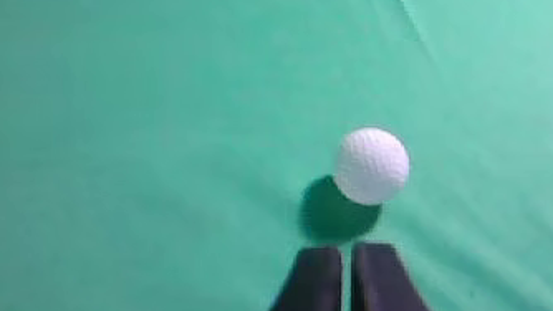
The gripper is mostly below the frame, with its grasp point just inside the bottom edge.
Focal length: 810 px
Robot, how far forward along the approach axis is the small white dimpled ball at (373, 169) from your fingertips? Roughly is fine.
approximately 26 cm
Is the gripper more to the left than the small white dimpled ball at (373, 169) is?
yes
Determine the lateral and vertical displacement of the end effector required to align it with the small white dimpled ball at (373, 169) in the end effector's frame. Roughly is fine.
right 1 cm, down 11 cm
